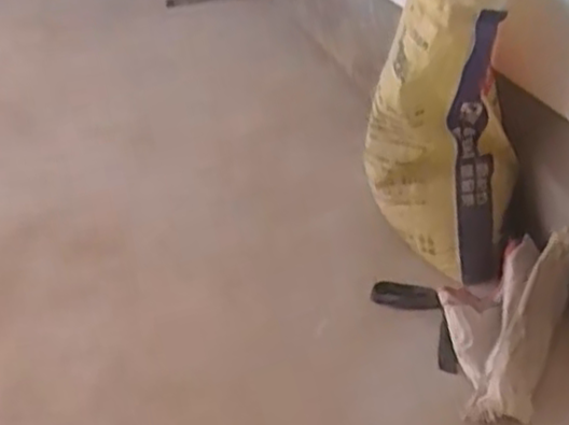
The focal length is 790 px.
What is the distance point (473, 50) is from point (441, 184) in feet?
1.088

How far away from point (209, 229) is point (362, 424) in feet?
2.206

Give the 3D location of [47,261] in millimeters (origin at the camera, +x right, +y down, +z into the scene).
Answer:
(-538, 113, 1791)

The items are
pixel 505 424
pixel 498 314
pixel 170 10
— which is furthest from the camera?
pixel 170 10

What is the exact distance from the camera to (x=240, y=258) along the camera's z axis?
186.5cm

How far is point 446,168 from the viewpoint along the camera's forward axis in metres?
1.662

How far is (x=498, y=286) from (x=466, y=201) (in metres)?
0.204

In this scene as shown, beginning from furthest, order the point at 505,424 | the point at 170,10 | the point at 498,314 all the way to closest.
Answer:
the point at 170,10, the point at 498,314, the point at 505,424

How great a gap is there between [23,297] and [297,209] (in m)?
0.690

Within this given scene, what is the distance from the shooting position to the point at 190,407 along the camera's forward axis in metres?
1.556

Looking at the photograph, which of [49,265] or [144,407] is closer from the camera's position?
[144,407]

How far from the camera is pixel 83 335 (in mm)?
1658

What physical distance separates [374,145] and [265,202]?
45.6cm

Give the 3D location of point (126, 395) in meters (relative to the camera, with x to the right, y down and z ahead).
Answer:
(-0.313, 0.363, 1.568)

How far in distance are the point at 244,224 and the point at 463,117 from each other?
25.60 inches

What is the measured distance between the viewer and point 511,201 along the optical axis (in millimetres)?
1769

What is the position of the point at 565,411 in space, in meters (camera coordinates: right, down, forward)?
(0.530, 0.376, 1.497)

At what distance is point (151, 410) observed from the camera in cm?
155.0

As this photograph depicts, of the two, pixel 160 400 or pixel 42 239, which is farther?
pixel 42 239

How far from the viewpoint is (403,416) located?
5.012ft

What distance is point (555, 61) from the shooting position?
63.93 inches

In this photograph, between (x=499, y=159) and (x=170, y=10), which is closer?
(x=499, y=159)

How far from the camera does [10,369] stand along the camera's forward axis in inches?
63.16
